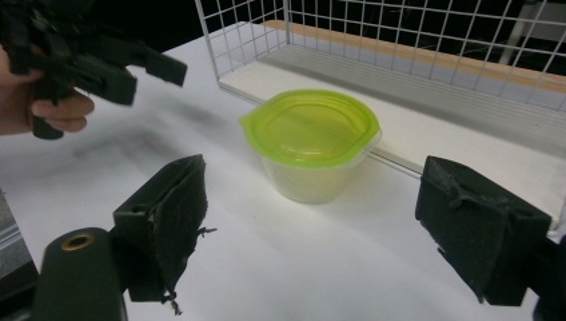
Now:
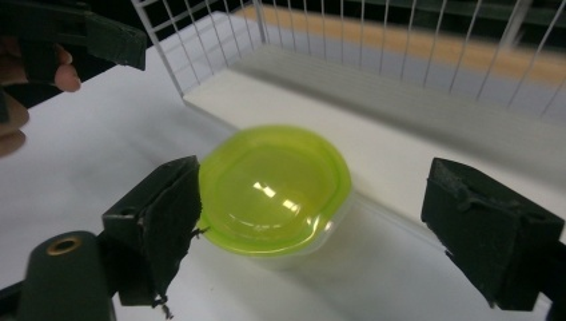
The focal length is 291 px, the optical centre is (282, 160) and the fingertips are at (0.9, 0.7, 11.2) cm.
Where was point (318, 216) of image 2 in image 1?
[351, 147]
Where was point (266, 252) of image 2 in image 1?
[309, 168]
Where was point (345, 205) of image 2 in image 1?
[373, 141]
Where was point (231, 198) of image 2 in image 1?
[278, 136]
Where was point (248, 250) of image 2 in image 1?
[296, 166]
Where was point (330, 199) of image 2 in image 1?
[360, 138]
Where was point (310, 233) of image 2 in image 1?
[347, 154]
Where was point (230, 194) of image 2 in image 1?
[277, 133]
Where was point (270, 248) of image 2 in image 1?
[312, 166]
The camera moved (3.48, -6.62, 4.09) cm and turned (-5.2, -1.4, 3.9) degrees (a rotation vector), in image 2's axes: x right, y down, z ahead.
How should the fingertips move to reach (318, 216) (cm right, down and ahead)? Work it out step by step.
Match in image 1: (351, 147)
Lens distortion: small
With the camera's turn undone = (351, 147) rotated by (5.2, 1.4, -3.9) degrees = (357, 115)
Parallax in y = 115 − 216 = -101 px
Pixels from centre = 115 − 160 = -45 px
Depth = (focal length × move down − pixels from centre × move ahead) ÷ parallax = (291 × (-6.62) − (-45) × 4.09) ÷ (-101) = (-1926.42 − (-184.05)) ÷ (-101) = -1742.37 ÷ (-101) = 17.3 cm
Right of the camera = (x − centre x) × depth ÷ focal length = (318 − 282) × 17.3 ÷ 291 = 2.1 cm
Down from the camera = (y − centre y) × depth ÷ focal length = (216 − 160) × 17.3 ÷ 291 = 3.3 cm
From the fingertips = (right, down, depth) − fingertips = (2.1, 3.3, 17.3) − (0.9, 0.7, 11.2) = (1.2, 2.6, 6.1) cm
Between the fingers? no
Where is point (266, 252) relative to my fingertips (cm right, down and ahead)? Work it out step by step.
Match in image 1: (309, 168)
Lens distortion: small
With the camera's turn undone = (309, 168) rotated by (5.2, 1.4, -3.9) degrees = (316, 139)
Parallax in y = 139 − 252 = -113 px
Pixels from centre = 139 − 160 = -21 px
Depth = (focal length × move down − pixels from centre × move ahead) ÷ parallax = (291 × (-6.62) − (-21) × 4.09) ÷ (-113) = (-1926.42 − (-85.89)) ÷ (-113) = -1840.53 ÷ (-113) = 16.3 cm
Right of the camera = (x − centre x) × depth ÷ focal length = (266 − 282) × 16.3 ÷ 291 = -0.9 cm
Down from the camera = (y − centre y) × depth ÷ focal length = (252 − 160) × 16.3 ÷ 291 = 5.2 cm
From the fingertips = (right, down, depth) − fingertips = (-0.9, 5.2, 16.3) − (0.9, 0.7, 11.2) = (-1.8, 4.5, 5.1) cm
Between the fingers? no
